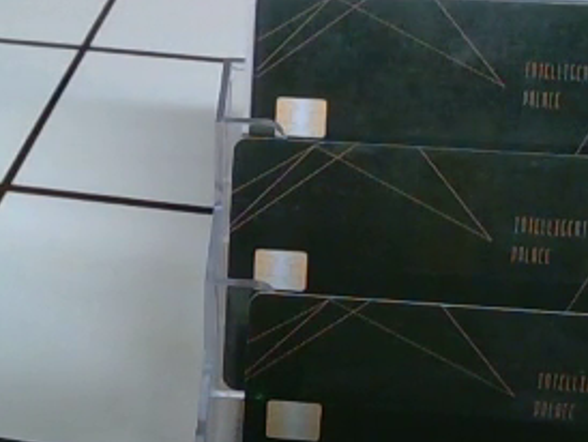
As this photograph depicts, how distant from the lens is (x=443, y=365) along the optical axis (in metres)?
0.174

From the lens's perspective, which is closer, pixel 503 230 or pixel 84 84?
pixel 503 230

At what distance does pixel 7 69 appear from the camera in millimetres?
360

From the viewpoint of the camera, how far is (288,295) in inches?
6.70

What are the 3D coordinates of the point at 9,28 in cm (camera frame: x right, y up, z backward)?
(-13.4, 9.0, -38.5)

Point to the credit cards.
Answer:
[458, 226]

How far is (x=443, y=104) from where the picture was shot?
0.184 metres

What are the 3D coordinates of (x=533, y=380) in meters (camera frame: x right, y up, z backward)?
(0.047, -0.031, -0.175)

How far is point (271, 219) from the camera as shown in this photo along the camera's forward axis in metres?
0.178

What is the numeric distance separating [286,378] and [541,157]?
0.224 ft

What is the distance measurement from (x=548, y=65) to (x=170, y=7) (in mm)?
263

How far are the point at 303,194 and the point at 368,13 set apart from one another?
41 millimetres

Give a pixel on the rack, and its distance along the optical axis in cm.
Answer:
(224, 258), 18.3 cm

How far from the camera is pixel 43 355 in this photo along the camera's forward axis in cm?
24.7

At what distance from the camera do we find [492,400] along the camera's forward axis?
0.176 meters

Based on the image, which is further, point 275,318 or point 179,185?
point 179,185

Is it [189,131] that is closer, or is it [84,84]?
[189,131]

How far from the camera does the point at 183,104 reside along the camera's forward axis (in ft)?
1.138

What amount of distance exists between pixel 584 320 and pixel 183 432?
0.111 meters
